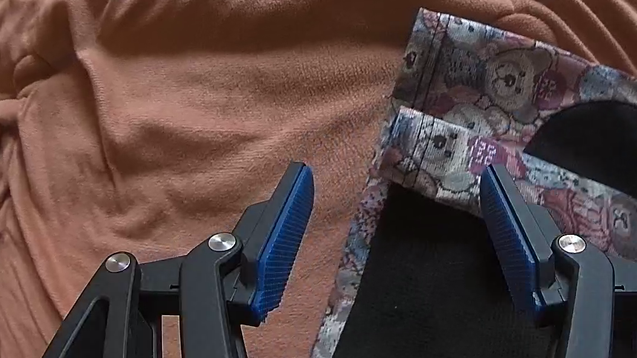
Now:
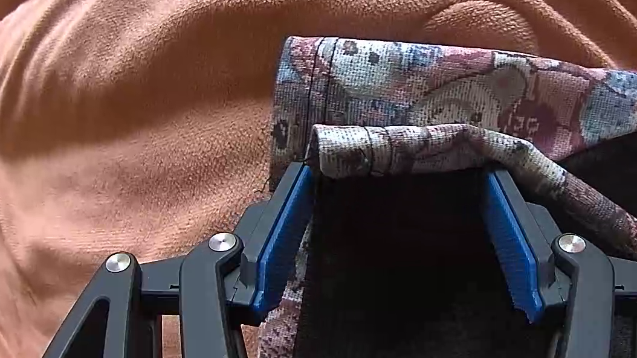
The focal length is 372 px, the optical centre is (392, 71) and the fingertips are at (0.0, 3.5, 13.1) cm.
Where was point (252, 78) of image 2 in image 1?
[384, 31]
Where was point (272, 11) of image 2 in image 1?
out of view
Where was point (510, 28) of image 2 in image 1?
[543, 33]
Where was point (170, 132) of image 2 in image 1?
[312, 54]
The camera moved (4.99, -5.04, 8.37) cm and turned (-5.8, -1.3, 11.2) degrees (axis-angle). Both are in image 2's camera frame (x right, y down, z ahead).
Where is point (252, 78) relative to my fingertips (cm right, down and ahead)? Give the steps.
In image 1: (384, 31)
Lens distortion: small
Without the rotation = (384, 31) rotated by (5.8, 1.3, -11.2) degrees = (381, -6)
Shift in x = 381 − 252 = 129 px
Pixels from centre = 381 − 392 = -11 px
Depth = (focal length × move right − pixels from centre × move ahead) / shift = (372 × 4.99 − (-11) × 8.37) / 129 = (1856.28 − (-92.07)) / 129 = 1948.35 / 129 = 15.1 cm
Right of the camera ≈ -6.0 cm
Down from the camera ≈ 0.3 cm
Offset = (right, down, depth) − fingertips = (-6.0, 0.3, 15.1) − (0.0, 3.5, 13.1) = (-6.0, -3.2, 2.0) cm
Between the fingers? no
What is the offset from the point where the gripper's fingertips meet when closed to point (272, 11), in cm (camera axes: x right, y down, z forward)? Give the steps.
In image 1: out of view, so can't triangulate
Estimated depth ≈ 14.4 cm
Right of the camera ≈ -4.9 cm
Down from the camera ≈ -2.5 cm
Offset = (right, down, depth) − fingertips = (-4.9, -2.5, 14.4) − (0.0, 3.5, 13.1) = (-4.9, -6.0, 1.3) cm
Between the fingers? no
